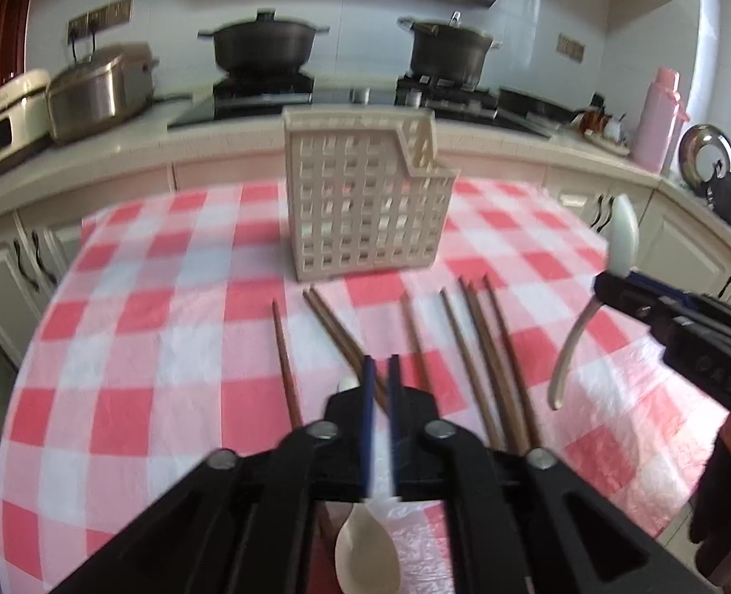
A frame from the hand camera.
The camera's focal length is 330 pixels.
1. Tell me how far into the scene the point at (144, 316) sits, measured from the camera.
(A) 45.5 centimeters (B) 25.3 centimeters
B
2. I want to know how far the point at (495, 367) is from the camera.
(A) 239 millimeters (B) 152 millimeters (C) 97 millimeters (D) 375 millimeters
A
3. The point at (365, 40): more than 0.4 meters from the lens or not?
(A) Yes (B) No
A
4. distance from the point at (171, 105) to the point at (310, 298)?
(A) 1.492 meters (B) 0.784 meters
B
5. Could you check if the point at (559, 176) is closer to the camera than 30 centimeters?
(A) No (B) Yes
A
